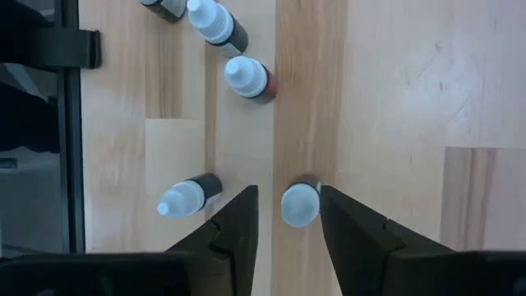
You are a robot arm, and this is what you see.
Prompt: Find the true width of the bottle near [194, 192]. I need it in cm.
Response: The bottle near [194, 192] has a width of 1.7 centimetres.

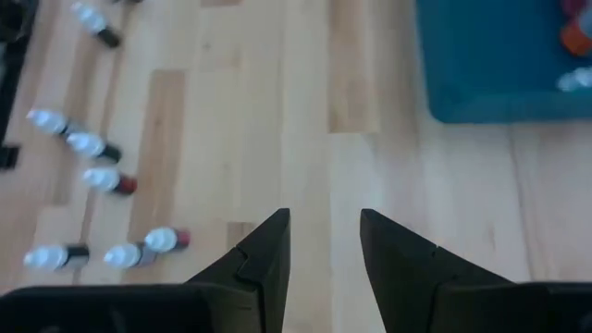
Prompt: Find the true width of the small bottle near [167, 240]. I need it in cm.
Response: The small bottle near [167, 240] has a width of 1.8 centimetres.

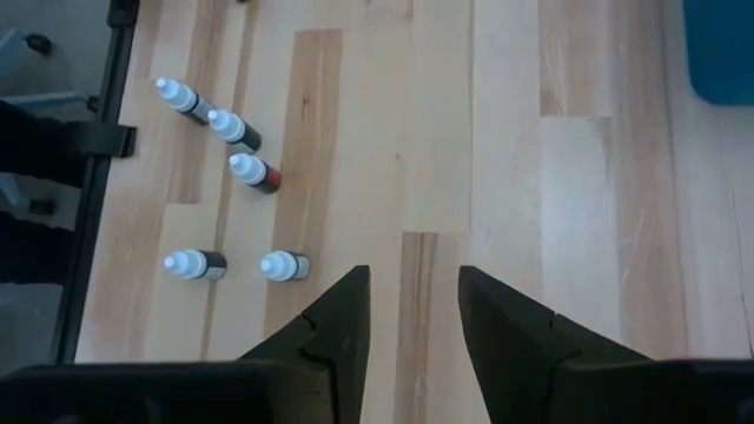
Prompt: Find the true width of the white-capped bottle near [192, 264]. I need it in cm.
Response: The white-capped bottle near [192, 264] has a width of 1.8 centimetres.

